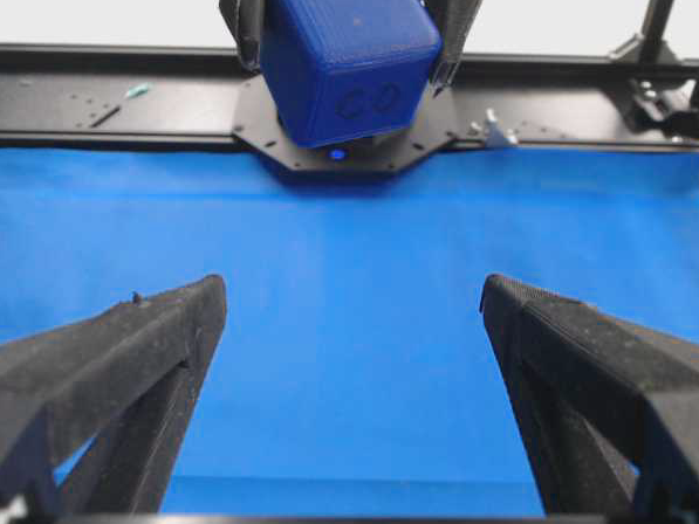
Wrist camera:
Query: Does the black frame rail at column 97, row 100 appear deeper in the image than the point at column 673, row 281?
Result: Yes.
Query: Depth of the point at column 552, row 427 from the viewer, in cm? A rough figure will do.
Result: 13 centimeters.
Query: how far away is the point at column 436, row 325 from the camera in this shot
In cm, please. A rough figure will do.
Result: 52 centimeters.
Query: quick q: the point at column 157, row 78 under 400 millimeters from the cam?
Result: No.
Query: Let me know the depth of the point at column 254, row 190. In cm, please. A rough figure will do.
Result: 62 centimeters.
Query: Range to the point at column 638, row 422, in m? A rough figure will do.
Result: 0.09 meters.
